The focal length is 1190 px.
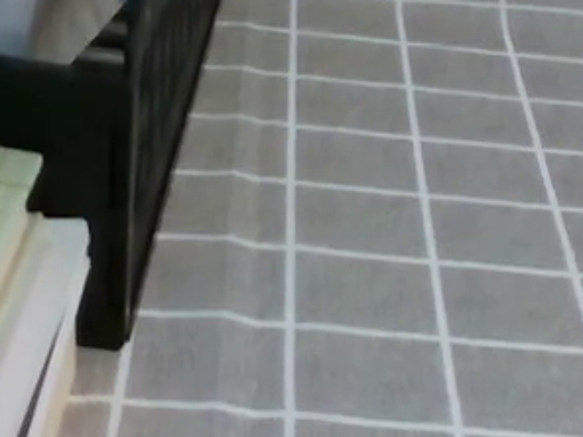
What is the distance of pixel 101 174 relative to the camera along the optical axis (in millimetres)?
300

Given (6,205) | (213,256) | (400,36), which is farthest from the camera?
(400,36)

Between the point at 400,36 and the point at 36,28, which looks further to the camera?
the point at 400,36

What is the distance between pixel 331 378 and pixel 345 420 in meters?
0.016

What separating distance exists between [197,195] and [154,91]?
2.74 inches

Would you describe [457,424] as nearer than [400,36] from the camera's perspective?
Yes

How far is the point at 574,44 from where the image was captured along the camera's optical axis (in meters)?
0.516

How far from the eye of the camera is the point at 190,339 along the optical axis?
13.43 inches

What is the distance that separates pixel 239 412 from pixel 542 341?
100mm

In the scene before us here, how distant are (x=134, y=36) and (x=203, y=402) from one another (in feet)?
0.325

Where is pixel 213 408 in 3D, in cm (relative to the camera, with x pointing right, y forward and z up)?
(-2.1, 32.1, -5.2)

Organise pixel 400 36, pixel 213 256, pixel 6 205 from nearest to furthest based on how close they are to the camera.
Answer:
pixel 6 205 < pixel 213 256 < pixel 400 36

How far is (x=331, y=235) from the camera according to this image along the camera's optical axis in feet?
1.278

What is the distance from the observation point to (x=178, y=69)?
15.11 inches

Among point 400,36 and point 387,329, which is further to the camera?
point 400,36

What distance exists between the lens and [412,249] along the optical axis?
0.388m

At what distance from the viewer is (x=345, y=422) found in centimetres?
32.3

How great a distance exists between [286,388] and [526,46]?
9.37 inches

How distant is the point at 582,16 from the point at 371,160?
0.163 metres

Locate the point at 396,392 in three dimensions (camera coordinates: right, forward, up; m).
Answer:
(0.030, 0.335, -0.049)

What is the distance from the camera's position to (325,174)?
417 mm

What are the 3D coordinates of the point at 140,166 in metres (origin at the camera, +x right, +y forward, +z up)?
(-0.040, 0.318, 0.014)

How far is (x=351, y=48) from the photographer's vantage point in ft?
1.609
